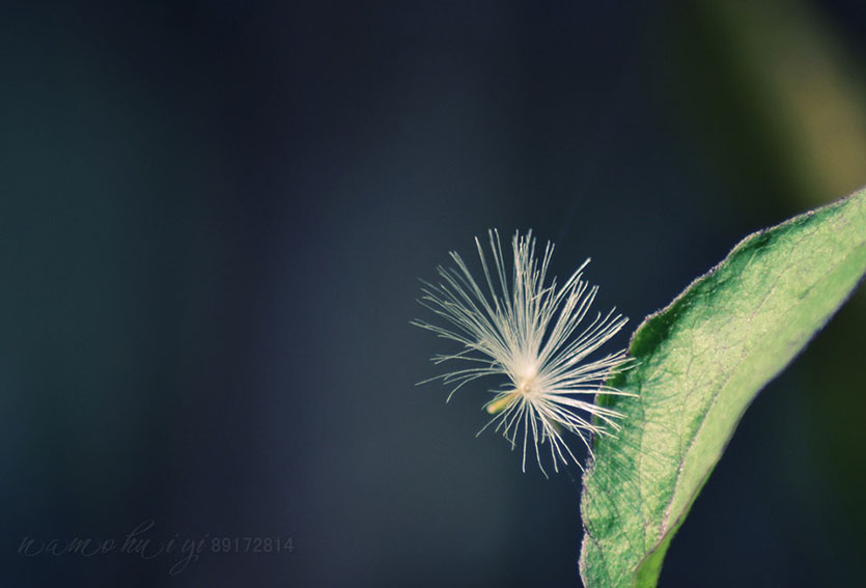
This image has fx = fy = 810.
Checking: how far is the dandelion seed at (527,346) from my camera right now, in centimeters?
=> Measured from the camera, the dandelion seed at (527,346) is 4.6 centimeters away.
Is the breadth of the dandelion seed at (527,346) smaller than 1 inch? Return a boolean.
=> True
